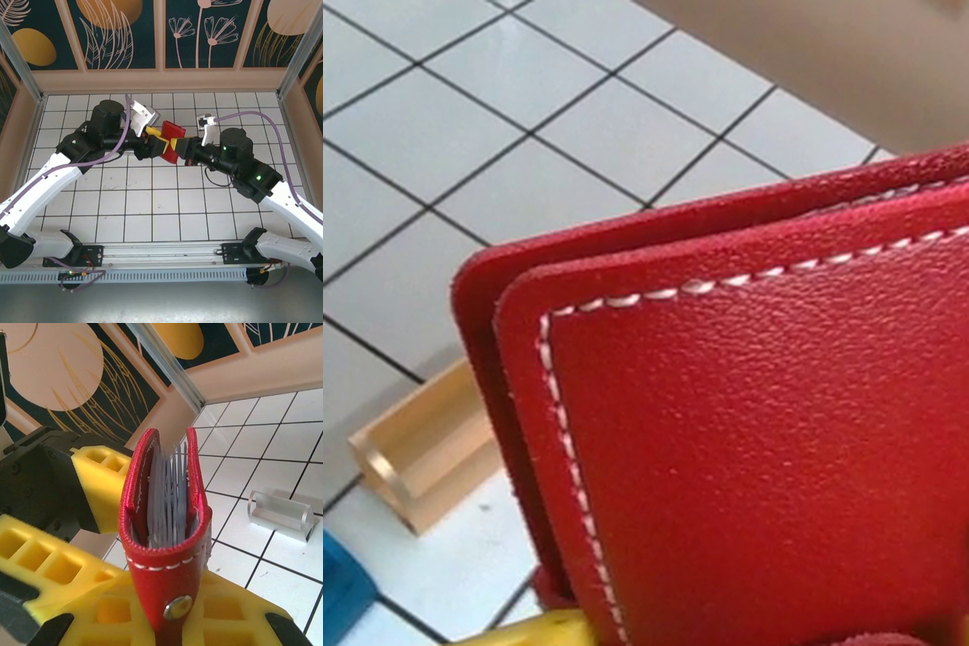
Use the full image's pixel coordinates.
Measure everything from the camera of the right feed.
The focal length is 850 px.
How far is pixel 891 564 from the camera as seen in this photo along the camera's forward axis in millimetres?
83

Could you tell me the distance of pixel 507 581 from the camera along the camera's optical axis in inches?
16.56

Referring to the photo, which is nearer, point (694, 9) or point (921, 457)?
point (921, 457)

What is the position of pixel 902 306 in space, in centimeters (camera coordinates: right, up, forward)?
(2.3, 0.2, 7.3)

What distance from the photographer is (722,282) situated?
6.9 cm

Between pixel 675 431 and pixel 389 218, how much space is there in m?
0.505

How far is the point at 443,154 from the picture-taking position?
589mm

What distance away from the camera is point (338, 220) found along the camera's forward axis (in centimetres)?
54.0

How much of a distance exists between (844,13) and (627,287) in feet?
2.307

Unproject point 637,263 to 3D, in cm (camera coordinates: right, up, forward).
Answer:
(-0.1, 0.5, 6.8)

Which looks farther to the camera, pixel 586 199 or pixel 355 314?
pixel 586 199

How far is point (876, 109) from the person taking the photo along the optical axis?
0.733 meters

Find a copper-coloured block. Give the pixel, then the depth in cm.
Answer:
[424,446], 43.1 cm

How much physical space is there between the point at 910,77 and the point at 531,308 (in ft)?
2.301

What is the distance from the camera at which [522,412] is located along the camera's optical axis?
0.074 m

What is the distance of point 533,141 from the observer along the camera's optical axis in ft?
2.003

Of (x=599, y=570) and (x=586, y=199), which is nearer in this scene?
(x=599, y=570)

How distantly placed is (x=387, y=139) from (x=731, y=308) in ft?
1.835
